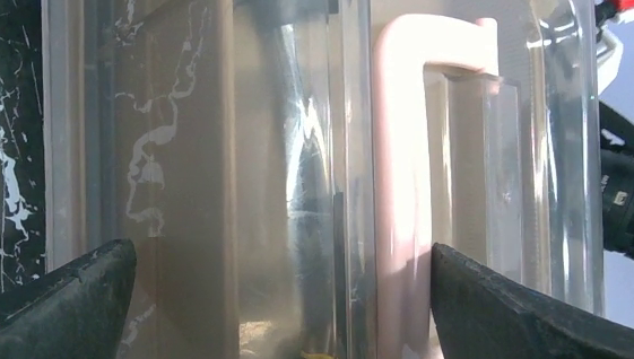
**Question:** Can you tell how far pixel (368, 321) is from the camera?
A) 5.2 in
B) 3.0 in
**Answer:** A

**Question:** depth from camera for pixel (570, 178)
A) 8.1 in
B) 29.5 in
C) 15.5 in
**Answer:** A

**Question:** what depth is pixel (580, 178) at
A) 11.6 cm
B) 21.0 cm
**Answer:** B

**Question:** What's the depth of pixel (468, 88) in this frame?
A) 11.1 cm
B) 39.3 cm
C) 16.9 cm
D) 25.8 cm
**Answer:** C

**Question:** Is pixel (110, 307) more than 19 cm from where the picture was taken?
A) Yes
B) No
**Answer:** B

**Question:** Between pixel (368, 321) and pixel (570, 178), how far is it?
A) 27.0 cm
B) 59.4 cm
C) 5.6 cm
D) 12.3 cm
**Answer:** D

